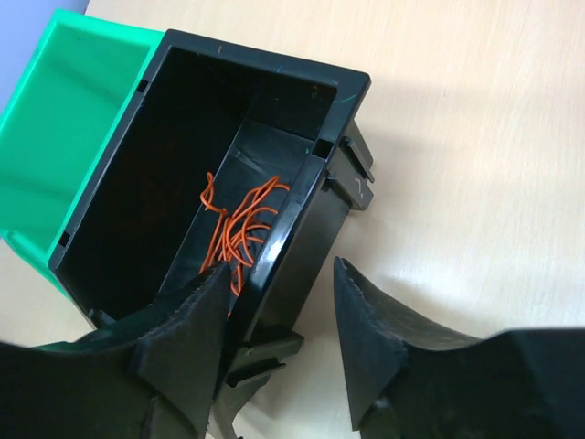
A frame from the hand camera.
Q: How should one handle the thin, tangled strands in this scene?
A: They should be lifted gently and not pulled sharply, so that the tangle does not tighten.
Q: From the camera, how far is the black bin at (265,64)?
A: The camera is 15.7 centimeters from the black bin at (265,64).
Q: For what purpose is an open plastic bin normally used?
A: It is normally used to store and organise small items.
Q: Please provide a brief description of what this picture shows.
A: A gripper with two dark fingers is positioned at a black plastic bin holding tangled orange strands, beside a green container on a light wooden surface.
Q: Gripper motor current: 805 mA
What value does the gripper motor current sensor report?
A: The gripper motor current is 805 mA.
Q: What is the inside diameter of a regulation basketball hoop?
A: 18 inches (about 46 cm)
